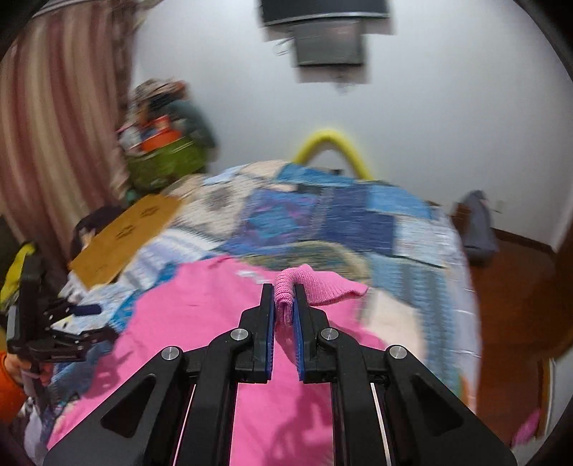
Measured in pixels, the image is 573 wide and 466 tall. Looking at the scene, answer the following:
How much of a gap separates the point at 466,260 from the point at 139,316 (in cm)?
79.1

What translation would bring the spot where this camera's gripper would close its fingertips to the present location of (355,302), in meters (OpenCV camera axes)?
(0.109, 0.059, 0.173)

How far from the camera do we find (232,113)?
1.37 m

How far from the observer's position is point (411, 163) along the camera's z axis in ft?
3.70

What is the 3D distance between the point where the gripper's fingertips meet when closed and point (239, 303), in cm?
20.0

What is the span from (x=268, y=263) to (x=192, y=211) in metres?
0.39

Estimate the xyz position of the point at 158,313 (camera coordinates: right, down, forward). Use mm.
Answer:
(-200, 125, 310)

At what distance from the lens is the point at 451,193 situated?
1.11 metres

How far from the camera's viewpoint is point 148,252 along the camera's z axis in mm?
517

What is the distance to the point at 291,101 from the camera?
3.889 feet

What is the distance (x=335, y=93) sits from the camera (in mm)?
1055

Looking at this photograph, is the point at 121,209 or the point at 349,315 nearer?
the point at 349,315

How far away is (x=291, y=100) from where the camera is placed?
1183 millimetres

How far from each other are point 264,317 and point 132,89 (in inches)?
91.64

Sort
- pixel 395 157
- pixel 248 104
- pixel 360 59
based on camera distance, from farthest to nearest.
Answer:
pixel 248 104 → pixel 395 157 → pixel 360 59

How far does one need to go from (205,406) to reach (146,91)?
1.93m

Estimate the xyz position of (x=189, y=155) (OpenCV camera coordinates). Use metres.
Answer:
(-0.686, -0.628, 1.500)

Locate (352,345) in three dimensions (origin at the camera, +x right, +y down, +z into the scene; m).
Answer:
(0.026, 0.039, 0.070)

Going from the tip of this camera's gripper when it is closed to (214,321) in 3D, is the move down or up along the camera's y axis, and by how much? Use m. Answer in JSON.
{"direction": "down", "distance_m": 0.080}

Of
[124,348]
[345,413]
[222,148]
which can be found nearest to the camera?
[345,413]

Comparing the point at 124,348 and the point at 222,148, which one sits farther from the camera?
the point at 222,148

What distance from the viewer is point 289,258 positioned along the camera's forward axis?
1.331ft

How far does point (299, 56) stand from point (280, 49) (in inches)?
6.82

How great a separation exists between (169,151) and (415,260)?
5.088 feet

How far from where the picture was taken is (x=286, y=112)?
1.25 metres

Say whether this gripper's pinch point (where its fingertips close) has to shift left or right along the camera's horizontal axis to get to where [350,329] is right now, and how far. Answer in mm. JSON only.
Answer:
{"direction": "right", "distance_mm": 91}
